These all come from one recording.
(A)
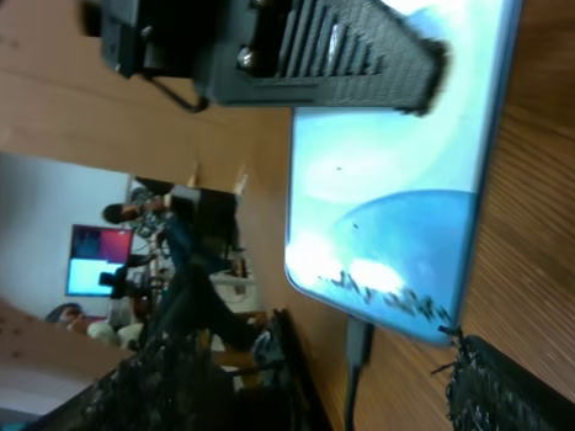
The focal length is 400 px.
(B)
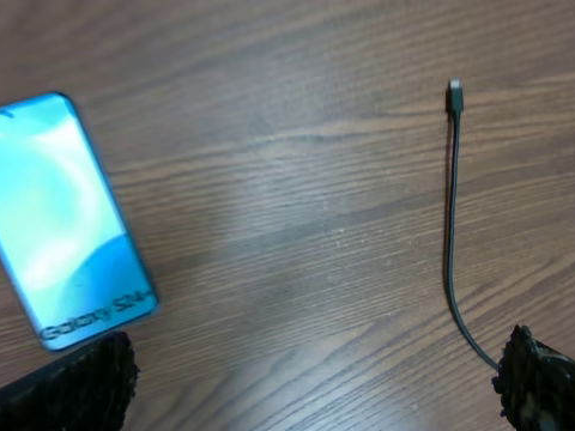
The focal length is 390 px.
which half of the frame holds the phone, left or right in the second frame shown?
left
